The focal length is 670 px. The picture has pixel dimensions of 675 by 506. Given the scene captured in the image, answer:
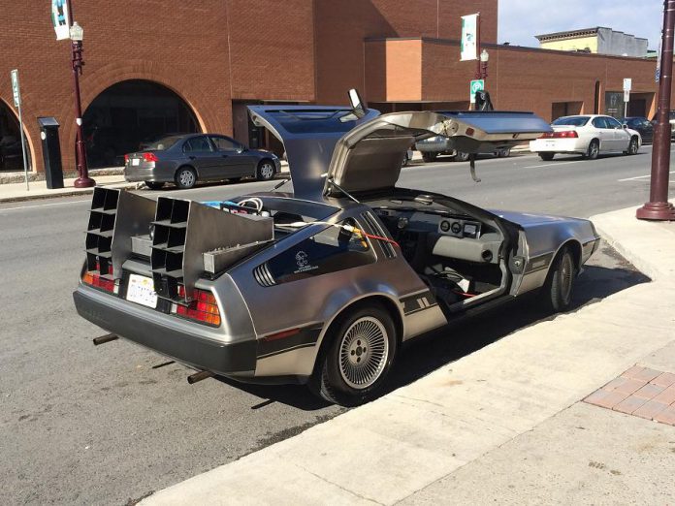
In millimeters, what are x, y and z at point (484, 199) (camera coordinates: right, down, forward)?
(3025, -1108, 13695)

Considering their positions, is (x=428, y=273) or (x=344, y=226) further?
(x=428, y=273)

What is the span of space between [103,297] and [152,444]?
3.72 ft

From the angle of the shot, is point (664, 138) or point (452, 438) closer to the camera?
point (452, 438)

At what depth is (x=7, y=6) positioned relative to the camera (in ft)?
63.8

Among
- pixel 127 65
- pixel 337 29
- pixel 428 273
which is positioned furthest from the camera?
pixel 337 29

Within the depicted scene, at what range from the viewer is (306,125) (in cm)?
510

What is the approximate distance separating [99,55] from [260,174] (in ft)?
22.7

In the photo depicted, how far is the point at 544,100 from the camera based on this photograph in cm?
3981

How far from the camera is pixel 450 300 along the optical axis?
5.11 metres

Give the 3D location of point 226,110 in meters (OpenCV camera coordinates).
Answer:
(-4.16, -5.36, 24.94)

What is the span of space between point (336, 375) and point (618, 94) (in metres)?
48.1

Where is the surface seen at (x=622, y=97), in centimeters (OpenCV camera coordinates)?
(2008, -1098, 4694)

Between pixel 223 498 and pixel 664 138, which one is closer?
pixel 223 498

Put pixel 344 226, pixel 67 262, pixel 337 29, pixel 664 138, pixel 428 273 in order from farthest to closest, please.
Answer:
pixel 337 29 > pixel 664 138 > pixel 67 262 > pixel 428 273 > pixel 344 226

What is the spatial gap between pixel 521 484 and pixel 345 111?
11.0 feet

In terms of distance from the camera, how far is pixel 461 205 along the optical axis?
5.17m

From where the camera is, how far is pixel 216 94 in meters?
24.6

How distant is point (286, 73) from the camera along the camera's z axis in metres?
26.5

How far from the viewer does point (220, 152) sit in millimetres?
18766

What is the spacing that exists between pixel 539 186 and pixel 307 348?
13184mm

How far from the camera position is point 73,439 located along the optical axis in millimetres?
3832

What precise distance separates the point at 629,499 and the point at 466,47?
98.9ft
